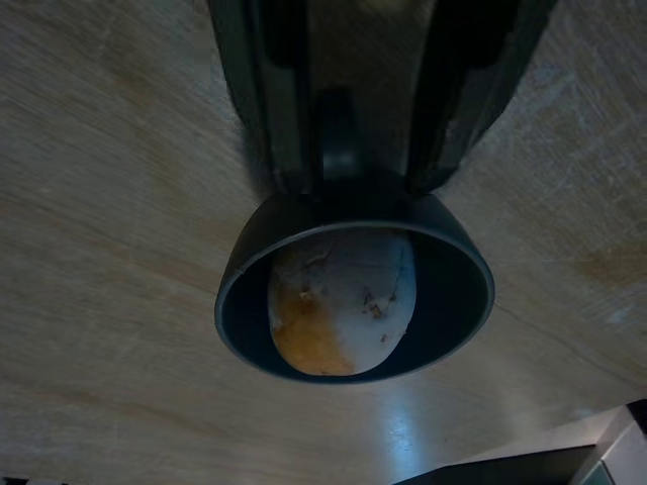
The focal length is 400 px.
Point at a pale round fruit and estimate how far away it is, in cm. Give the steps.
Position in the image: (342, 285)
Endpoints: (268, 302), (414, 302)
Span in pixels = 414 − 268 = 146 px
Actual span ≈ 4.7 cm
Depth = focal length × actual span / span in pixels = 400 × 4.7 / 146 = 12.9 cm
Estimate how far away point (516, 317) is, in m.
0.248
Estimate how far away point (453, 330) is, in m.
0.141
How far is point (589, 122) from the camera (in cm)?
14.5
